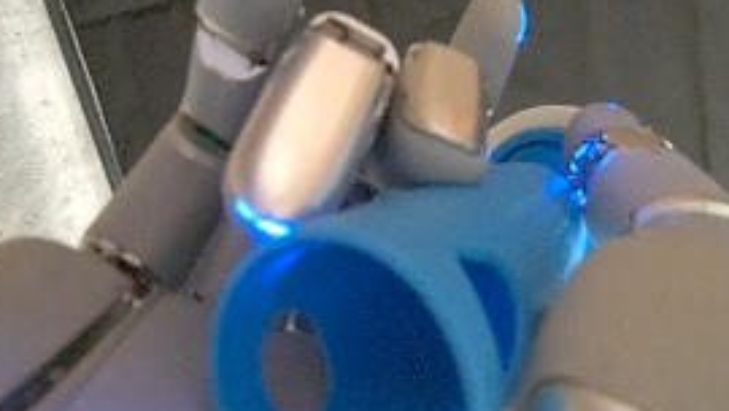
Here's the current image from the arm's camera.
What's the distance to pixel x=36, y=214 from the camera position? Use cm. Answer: Close to 66.8 cm.
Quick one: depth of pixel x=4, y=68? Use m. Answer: About 0.615 m from the camera.
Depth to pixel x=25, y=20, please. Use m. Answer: 0.592 m, roughly.
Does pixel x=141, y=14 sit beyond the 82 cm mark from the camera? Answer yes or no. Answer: No.
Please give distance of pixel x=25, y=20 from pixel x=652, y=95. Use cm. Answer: About 60.0 cm, straight-line.
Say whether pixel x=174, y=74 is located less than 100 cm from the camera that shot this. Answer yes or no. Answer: Yes.
